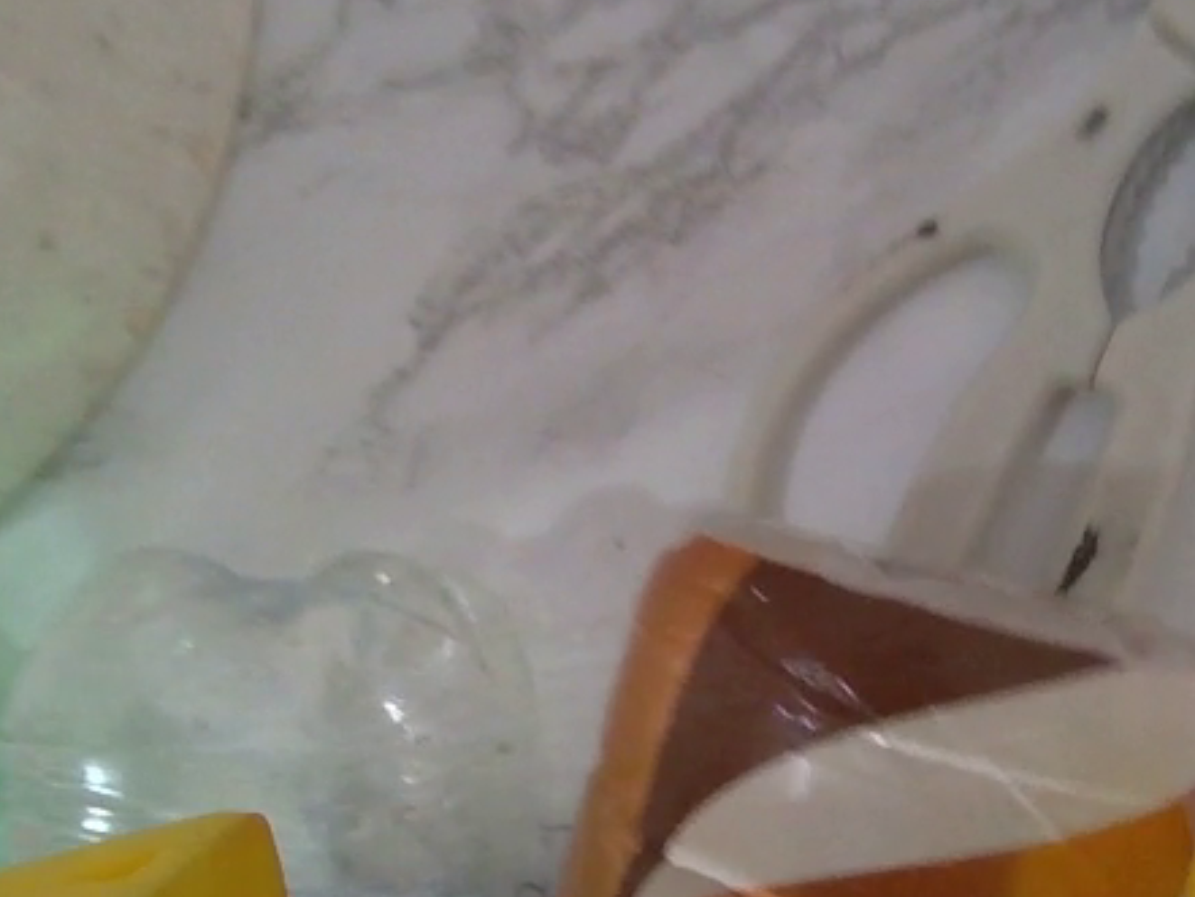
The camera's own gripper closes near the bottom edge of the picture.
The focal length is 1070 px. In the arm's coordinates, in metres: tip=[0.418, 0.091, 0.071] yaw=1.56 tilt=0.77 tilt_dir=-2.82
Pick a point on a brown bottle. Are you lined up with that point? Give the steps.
Brown bottle: at (882, 863)
Spot straight below the gripper: (735, 875)
Offset right in the image ≈ 0.014 m
Offset up in the image ≈ 0.002 m
Image right, in the arm's axes = (cos(yaw), sin(yaw)) = (cos(1.56), sin(1.56)) = (0.011, 1.000)
Image up, in the arm's axes = (-sin(yaw), cos(yaw)) = (-1.000, 0.011)
Move = offset right × image right + offset up × image up = 0.014 × (0.011, 1.000) + 0.002 × (-1.000, 0.011) = (-0.002, 0.014) m
Goal = tip + move = (0.418, 0.091) + (-0.002, 0.014) = (0.416, 0.105) m
Distance to move = √((-0.002)² + 0.014²) = 0.014 m
Lined up (within 0.02 m)? 0.014 < 0.02, so yes
